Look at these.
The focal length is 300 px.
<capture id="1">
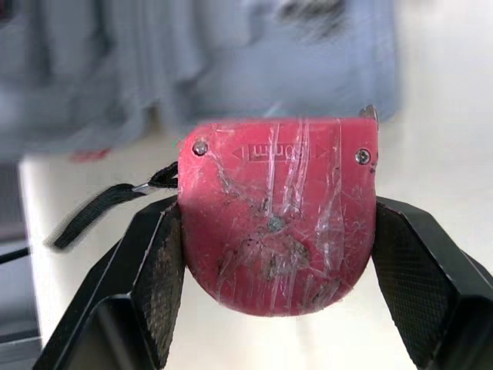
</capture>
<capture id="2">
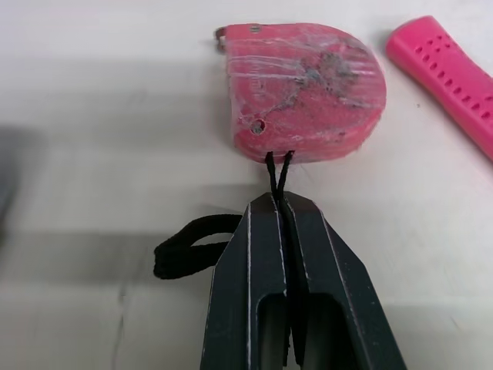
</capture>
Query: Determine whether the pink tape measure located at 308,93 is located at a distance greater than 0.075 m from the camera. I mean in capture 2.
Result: yes
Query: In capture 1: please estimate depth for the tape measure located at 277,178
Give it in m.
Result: about 0.083 m
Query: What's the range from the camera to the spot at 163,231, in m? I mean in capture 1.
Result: about 0.075 m
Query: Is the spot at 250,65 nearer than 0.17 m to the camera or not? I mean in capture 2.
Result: yes
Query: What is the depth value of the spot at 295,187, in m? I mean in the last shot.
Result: about 0.106 m
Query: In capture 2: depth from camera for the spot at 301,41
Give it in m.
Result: about 0.121 m
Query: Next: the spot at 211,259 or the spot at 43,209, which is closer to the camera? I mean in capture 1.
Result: the spot at 211,259
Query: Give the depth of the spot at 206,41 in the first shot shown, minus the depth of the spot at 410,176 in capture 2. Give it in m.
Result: 0.039 m
